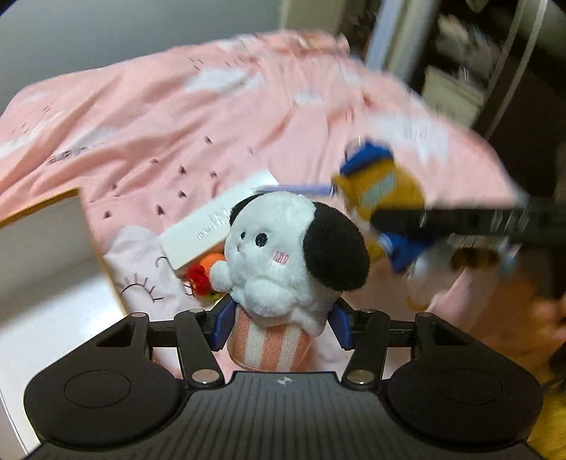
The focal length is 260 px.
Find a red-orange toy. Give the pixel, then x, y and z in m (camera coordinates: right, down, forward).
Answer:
(201, 276), at (-0.086, 0.041, 0.266)

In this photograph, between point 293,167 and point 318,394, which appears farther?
point 293,167

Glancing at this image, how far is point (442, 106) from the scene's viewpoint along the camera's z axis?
5.104 feet

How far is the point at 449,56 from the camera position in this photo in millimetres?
1337

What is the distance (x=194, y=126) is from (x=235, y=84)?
0.244m

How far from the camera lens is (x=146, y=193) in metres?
0.334

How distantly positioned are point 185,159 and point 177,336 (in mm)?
371

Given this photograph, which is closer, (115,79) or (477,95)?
(115,79)

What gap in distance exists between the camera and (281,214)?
0.111 m

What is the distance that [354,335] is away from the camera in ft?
0.320

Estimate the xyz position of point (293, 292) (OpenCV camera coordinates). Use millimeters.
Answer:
(4, 23, 108)

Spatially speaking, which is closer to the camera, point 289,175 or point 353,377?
point 353,377

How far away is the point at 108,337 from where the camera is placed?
0.070 meters

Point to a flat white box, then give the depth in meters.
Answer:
(212, 226), 0.293 meters

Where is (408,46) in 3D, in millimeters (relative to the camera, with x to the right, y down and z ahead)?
(955, -1466, 1471)

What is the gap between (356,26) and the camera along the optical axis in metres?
3.250

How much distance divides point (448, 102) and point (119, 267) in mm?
2128

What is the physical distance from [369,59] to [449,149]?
328.1cm

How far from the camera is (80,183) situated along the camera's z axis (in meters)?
0.318
